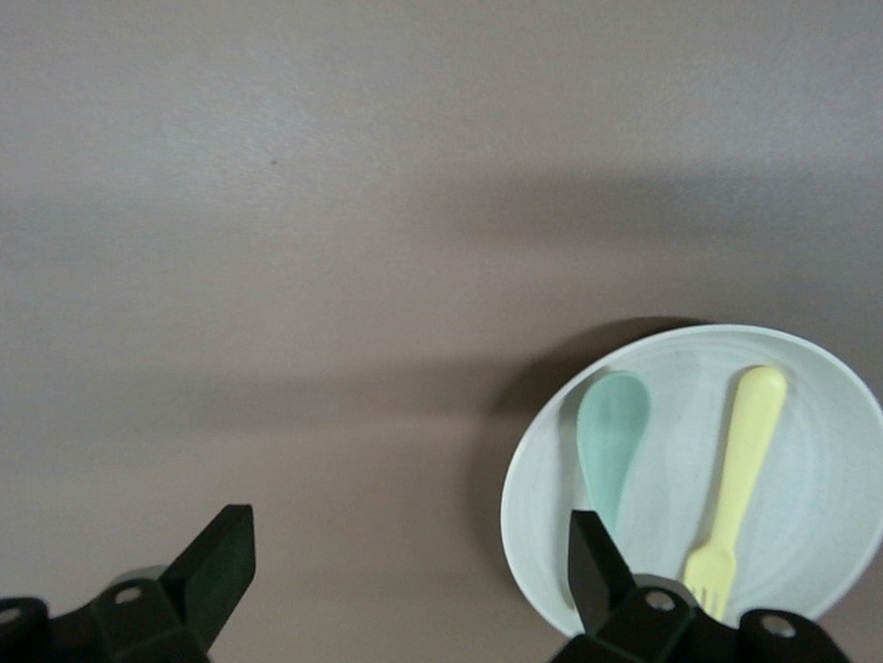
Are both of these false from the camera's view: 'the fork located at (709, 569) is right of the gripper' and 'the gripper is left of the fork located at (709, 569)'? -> No.
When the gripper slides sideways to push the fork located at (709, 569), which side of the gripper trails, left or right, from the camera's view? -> Left.
